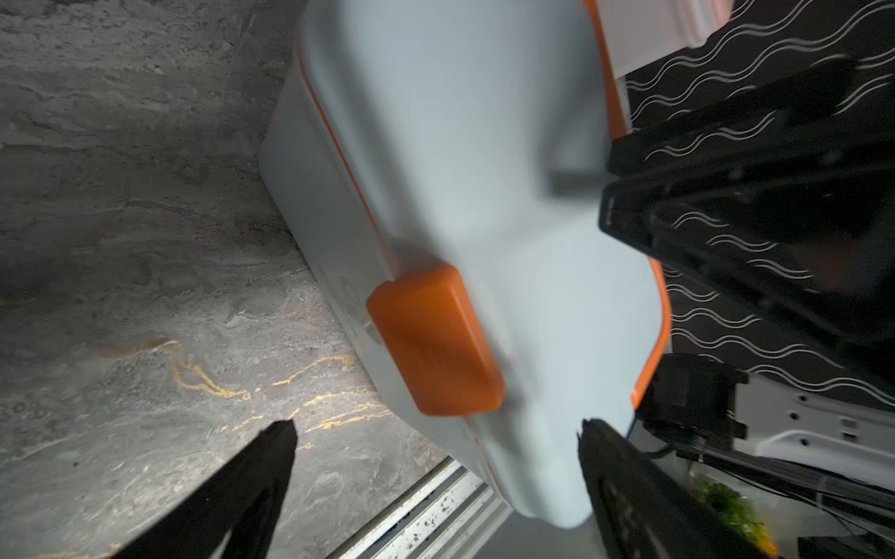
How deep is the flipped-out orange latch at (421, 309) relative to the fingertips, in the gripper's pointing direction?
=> 19 millimeters.
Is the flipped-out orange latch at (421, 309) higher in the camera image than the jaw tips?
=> Yes.
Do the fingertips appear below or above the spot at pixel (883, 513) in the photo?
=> Above.
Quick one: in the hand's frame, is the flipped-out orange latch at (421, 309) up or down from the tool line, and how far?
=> Up 32 millimeters.
